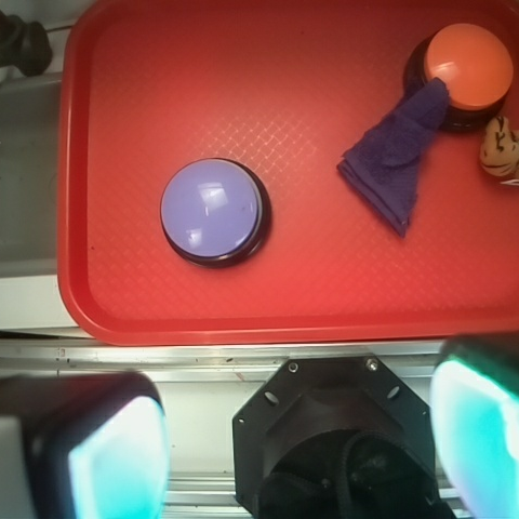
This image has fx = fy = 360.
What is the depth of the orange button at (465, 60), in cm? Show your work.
Physical size: about 7.0 cm
Edges: (438, 32), (500, 97)
Size in pixels = sqrt((500 - 438)^2 + (97 - 32)^2) = 90 px
Distance = focal length * physical size / size in pixels = 360 * 7.0 / 90 = 28.0 cm
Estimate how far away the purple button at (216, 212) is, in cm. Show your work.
Physical size: about 8.1 cm
Edges: (161, 212), (269, 212)
Size in pixels = 269 - 161 = 108 px
Distance = focal length * physical size / size in pixels = 360 * 8.1 / 108 = 27.0 cm
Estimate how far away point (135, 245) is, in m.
0.295
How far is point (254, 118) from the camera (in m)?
0.298
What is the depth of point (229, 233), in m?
0.264
